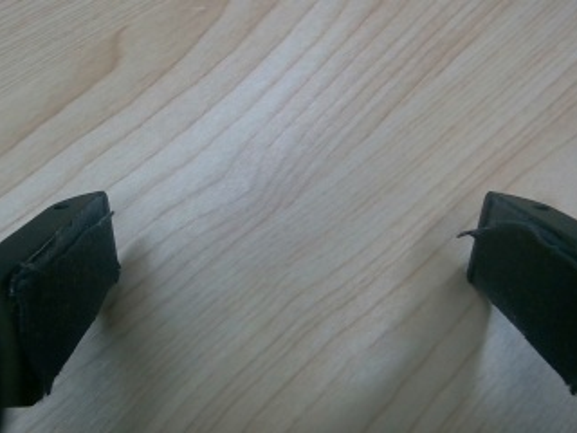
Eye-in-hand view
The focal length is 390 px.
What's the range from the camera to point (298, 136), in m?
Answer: That's 0.117 metres.
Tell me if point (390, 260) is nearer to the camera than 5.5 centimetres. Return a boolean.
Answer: false
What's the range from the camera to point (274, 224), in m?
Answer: I'd estimate 0.105 metres.
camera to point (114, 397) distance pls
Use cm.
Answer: Around 8.6 centimetres.
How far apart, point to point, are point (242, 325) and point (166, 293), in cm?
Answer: Around 2.1 centimetres, point to point.
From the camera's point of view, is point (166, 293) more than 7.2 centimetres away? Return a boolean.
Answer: true
